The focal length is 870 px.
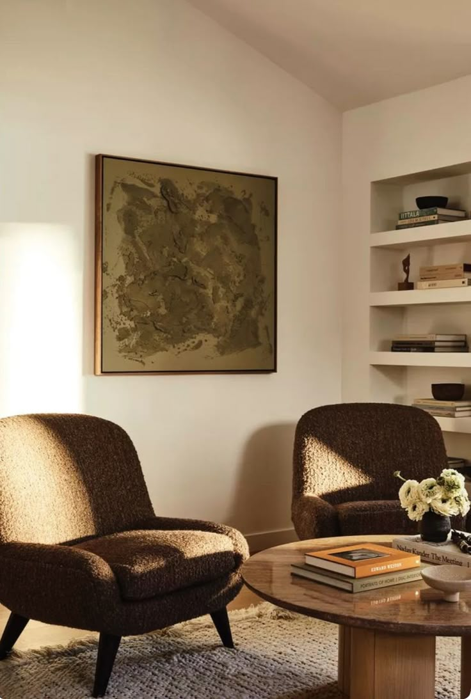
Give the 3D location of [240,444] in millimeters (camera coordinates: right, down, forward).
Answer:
(26, 508, 4641)

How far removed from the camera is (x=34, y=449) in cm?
324

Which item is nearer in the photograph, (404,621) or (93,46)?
(404,621)

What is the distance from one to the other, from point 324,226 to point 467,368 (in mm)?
1151

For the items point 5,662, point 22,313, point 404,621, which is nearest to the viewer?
point 404,621

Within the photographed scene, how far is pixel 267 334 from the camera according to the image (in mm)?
4699

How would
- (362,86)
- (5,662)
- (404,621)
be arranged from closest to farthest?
(404,621) < (5,662) < (362,86)

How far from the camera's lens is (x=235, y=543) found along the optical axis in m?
3.13

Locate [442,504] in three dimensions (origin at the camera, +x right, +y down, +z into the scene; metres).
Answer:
(0.65, 0.49, 2.73)

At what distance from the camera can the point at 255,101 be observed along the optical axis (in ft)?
15.4

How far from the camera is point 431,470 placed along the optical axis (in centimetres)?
402

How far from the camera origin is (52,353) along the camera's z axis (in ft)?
13.2

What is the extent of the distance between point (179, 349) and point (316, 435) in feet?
2.76

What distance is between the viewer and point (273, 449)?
15.7ft

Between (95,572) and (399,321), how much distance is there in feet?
9.35

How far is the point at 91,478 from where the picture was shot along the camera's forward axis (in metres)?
3.36

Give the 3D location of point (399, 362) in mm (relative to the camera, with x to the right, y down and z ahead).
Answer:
(888, 69, 4727)

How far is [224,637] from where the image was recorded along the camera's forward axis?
3.26 meters

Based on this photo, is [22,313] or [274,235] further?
[274,235]

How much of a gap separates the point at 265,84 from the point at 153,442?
203 cm

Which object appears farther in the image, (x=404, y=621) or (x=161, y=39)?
(x=161, y=39)

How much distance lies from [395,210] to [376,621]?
3.19 meters

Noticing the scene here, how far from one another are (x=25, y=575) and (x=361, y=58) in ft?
10.0
